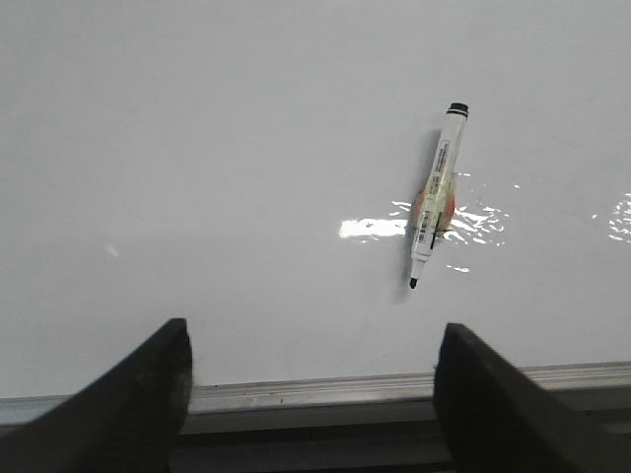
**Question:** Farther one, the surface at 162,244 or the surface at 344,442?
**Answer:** the surface at 344,442

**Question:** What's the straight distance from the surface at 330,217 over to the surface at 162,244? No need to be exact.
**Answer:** approx. 0.13 m

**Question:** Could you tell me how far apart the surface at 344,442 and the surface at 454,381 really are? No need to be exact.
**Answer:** approx. 0.38 m

